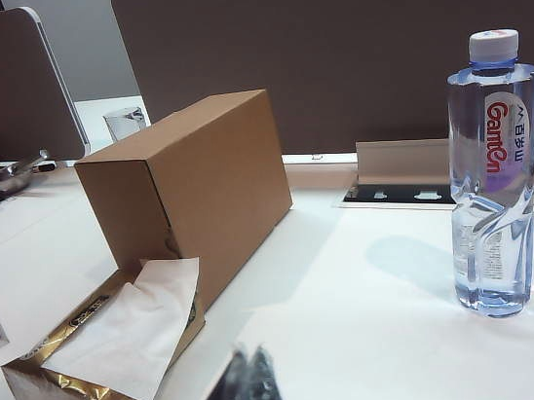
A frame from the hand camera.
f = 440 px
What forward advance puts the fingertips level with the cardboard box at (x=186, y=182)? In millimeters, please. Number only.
296
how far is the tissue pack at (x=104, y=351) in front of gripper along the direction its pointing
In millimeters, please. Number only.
163
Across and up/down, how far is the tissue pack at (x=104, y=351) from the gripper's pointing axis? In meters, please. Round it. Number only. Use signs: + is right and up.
-0.14, -0.21
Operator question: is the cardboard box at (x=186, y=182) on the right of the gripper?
No.
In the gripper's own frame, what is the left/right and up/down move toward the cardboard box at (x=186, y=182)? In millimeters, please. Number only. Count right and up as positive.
-100, -137
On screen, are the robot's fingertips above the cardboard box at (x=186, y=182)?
No.
